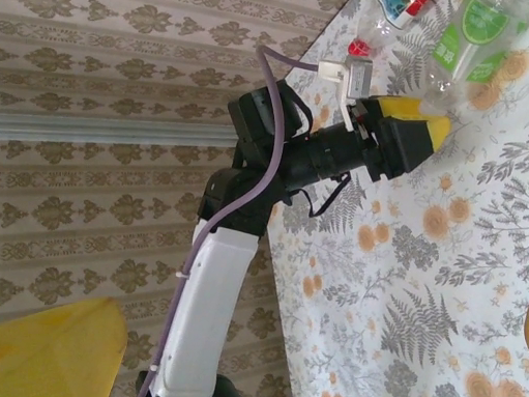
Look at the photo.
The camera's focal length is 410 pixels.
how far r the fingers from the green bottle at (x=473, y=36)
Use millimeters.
378
